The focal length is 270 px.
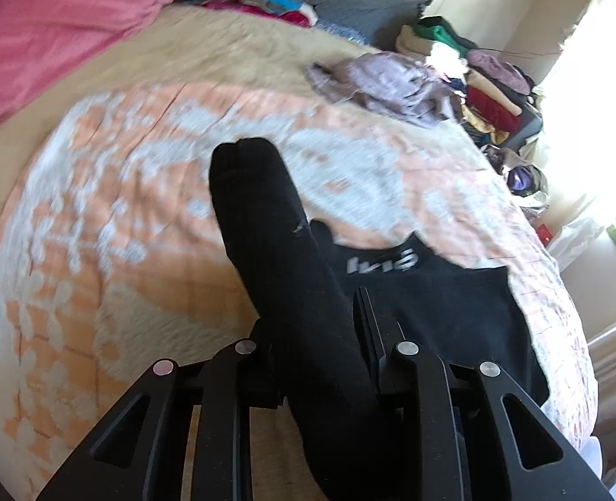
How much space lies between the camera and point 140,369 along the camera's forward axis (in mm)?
148

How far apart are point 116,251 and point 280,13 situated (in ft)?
4.802

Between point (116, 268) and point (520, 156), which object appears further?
point (520, 156)

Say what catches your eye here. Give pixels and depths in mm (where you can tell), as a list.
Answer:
- black sock (277,250): 93 mm
- orange-and-white floral blanket (105,224): 189 mm
- pink cloth (51,33)
- black garment (449,308): 259 mm
- crumpled mauve garment (383,86): 578 mm

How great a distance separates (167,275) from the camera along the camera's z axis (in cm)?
19.3

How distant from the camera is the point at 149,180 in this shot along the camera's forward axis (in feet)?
0.771

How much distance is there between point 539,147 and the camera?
49.41 inches

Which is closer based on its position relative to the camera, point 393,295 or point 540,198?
point 393,295

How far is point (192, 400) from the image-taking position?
0.067 meters

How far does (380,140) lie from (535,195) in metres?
1.355

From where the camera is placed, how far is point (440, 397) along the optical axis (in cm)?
5.6

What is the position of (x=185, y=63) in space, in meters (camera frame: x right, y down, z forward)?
(-0.267, -0.383, 0.430)

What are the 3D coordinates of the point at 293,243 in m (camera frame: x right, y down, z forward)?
(-0.005, -0.002, 0.094)

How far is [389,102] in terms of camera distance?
22.96 inches

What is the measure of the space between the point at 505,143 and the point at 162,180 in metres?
1.963

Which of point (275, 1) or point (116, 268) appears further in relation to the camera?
point (275, 1)

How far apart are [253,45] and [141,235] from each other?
0.717m

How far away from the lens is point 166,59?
1.391 ft
